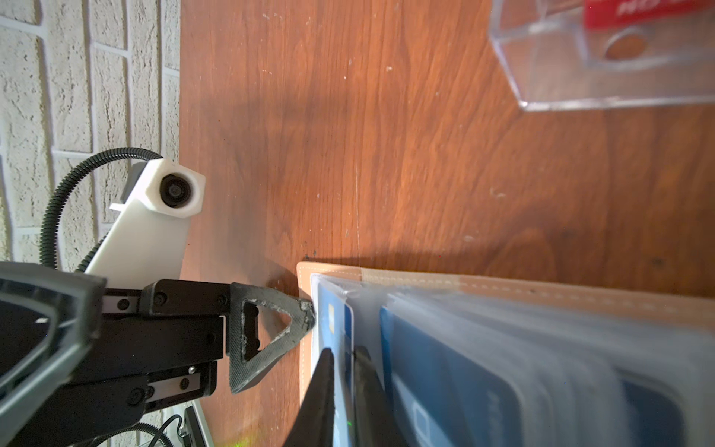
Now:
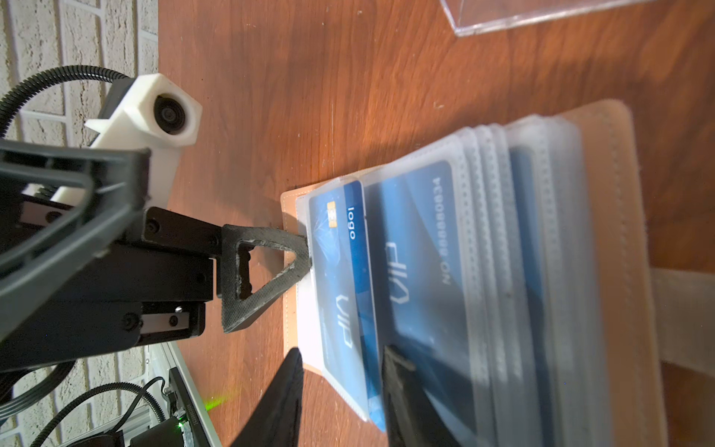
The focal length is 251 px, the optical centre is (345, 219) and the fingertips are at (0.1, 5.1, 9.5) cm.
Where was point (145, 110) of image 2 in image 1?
[152, 193]
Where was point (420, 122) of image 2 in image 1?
[471, 210]
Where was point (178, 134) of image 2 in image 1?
[184, 207]
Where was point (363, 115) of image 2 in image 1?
[394, 187]
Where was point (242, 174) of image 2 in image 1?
[257, 224]
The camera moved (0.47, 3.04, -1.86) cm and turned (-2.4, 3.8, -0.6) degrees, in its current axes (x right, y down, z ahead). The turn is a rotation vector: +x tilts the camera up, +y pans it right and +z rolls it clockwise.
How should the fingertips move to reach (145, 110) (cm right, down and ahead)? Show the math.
Same point in image 1: (152, 193)
Lens distortion: small, but non-square pixels can throw off triangulation
Depth by eye ≈ 14.0 cm
Right of the camera ≈ -11.1 cm
Down from the camera ≈ -5.7 cm
From the fingertips = (right, down, depth) - fingertips = (-11.1, -5.7, 14.0) - (0.1, 5.1, 9.5) = (-11.2, -10.8, 4.5) cm
Between the fingers? no
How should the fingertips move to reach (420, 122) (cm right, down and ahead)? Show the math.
Same point in image 1: (471, 210)
Lens distortion: small
With the camera's turn undone = (471, 210) rotated by (2.4, -3.8, 0.6) degrees = (451, 201)
Parallax in y = 201 - 122 = 79 px
Pixels from centre = 201 - 219 = -18 px
Depth = (focal length · move down - pixels from centre · move ahead) / parallax = (251 · 3.04 - (-18) · (-1.86)) / 79 = (763.04 - 33.48) / 79 = 729.56 / 79 = 9.2 cm
Right of the camera ≈ 2.8 cm
Down from the camera ≈ -3.3 cm
From the fingertips = (right, down, depth) - fingertips = (2.8, -3.3, 9.2) - (0.1, 5.1, 9.5) = (2.7, -8.4, -0.3) cm
Between the fingers? no
